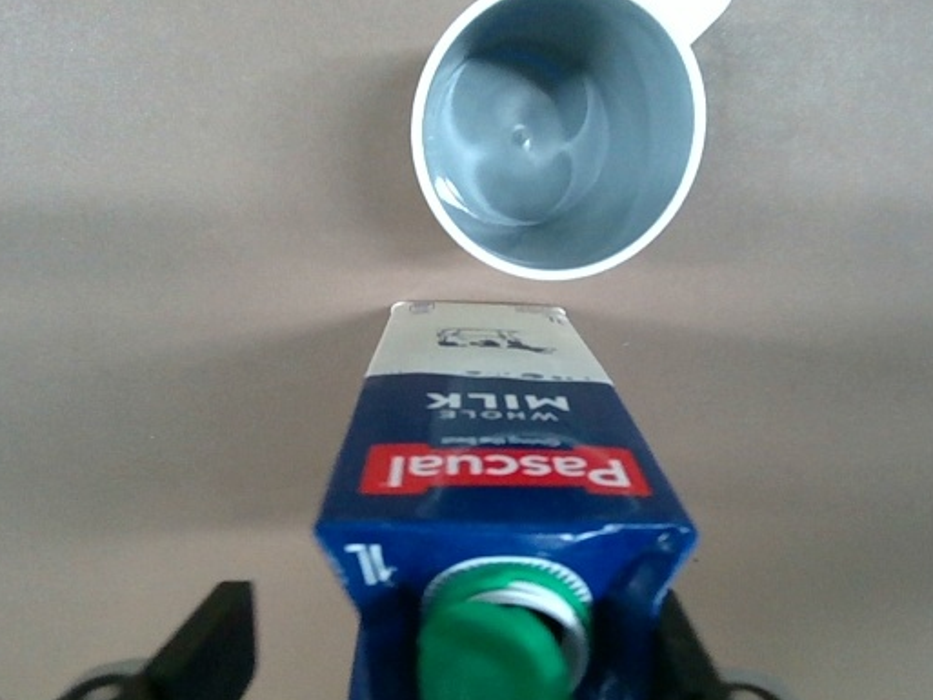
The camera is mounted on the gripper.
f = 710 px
[request] Left or right of the gripper: the milk at (490, 522)?
[reply] Right
[request] Depth reading at the milk at (490, 522)?
[reply] Approximately 12.2 cm
